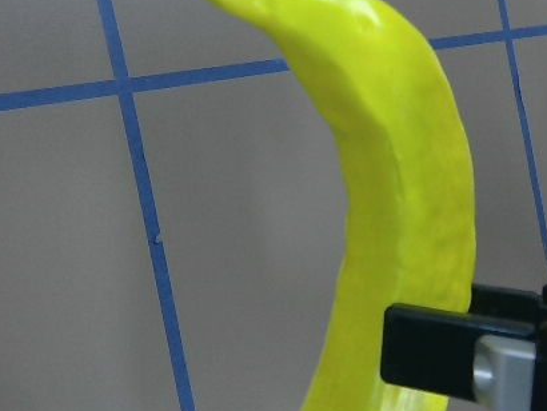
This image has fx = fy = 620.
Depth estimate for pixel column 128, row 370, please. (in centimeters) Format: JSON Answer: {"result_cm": 39.8}
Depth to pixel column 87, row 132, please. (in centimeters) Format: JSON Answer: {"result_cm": 38.5}
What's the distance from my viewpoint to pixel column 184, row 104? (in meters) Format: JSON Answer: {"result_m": 0.423}
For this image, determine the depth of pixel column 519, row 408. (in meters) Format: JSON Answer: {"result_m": 0.152}
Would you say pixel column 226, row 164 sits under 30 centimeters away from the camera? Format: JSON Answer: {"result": false}
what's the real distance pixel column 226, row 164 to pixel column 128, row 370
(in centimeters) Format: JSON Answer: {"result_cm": 15.3}
